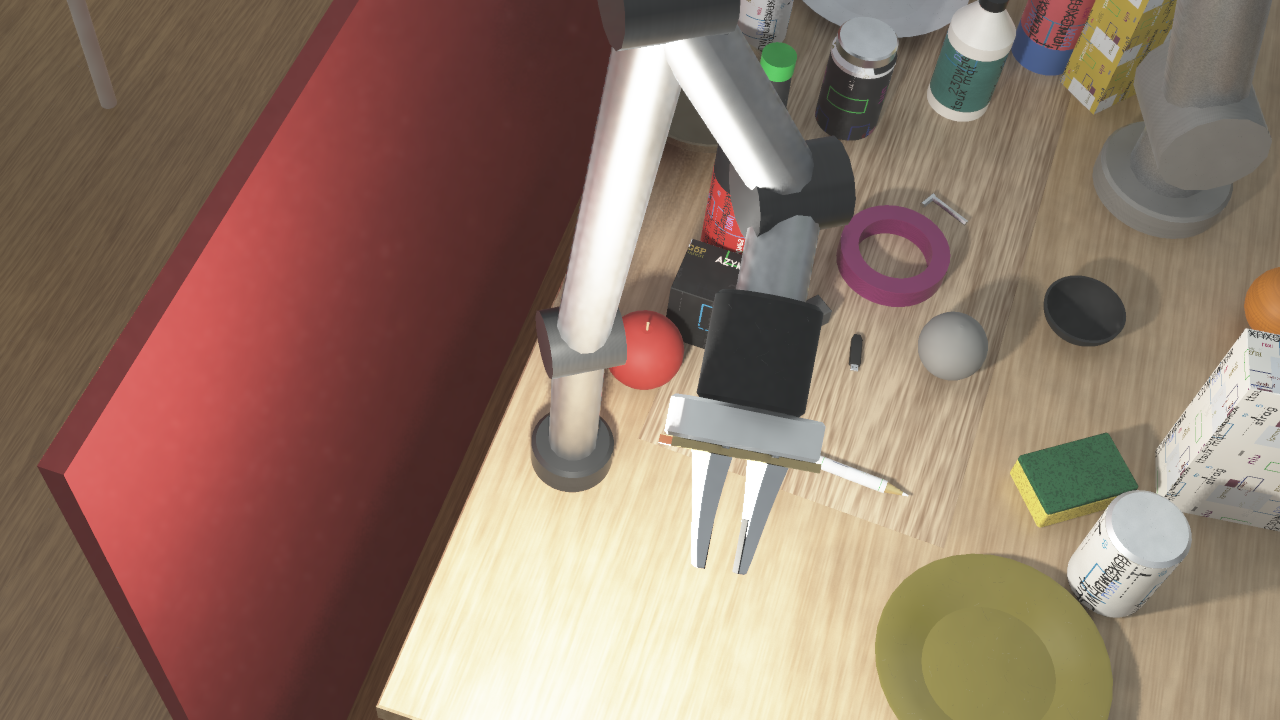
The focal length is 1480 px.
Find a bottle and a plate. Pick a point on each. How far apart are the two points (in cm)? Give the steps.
Bottle: pixel (971, 60), depth ≈ 156.7 cm
Plate: pixel (990, 646), depth ≈ 129.5 cm
Difference in the image plane ≈ 57.0 cm
Depth difference = 156.7 − 129.5 = 27.2 cm
Distance = √(difference in the image plane² + depth difference²) = √(57.0² + 27.2²) = 63.2 cm
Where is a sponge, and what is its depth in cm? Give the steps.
Pixel: (1072, 479)
Edge pixels: (1021, 494), (1125, 464)
Apparent size = √((1125 − 1021)² + (494 − 464)²) = 108 px
Real size ≈ 10.1 cm
Distance from the camera = focal length × real size / apparent size = 1480 × 10.1 / 108 = 138.4 cm
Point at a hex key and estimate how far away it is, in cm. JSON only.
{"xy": [944, 207], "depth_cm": 156.6}
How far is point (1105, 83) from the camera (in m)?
1.626
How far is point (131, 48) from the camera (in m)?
2.694
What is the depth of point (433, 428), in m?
2.026
